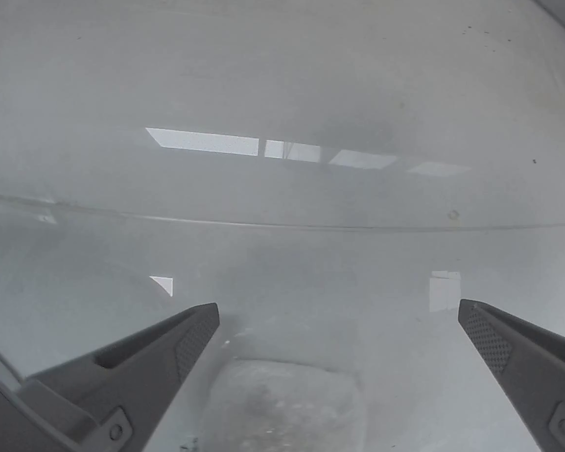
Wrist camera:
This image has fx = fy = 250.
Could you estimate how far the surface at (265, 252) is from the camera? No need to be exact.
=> Roughly 14 cm
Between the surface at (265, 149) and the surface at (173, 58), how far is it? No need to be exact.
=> Roughly 9 cm
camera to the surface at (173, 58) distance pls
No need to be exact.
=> Roughly 13 cm
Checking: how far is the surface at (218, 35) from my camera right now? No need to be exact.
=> Roughly 14 cm
